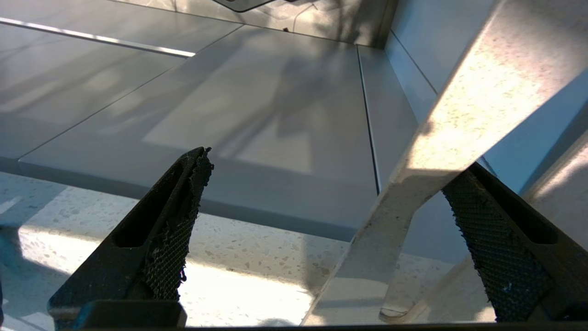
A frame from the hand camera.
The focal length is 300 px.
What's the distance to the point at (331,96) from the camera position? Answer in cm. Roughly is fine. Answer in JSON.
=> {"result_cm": 44}
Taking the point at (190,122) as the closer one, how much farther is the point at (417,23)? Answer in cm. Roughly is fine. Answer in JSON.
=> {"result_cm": 17}
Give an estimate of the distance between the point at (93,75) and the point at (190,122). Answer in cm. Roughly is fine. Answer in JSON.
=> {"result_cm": 18}
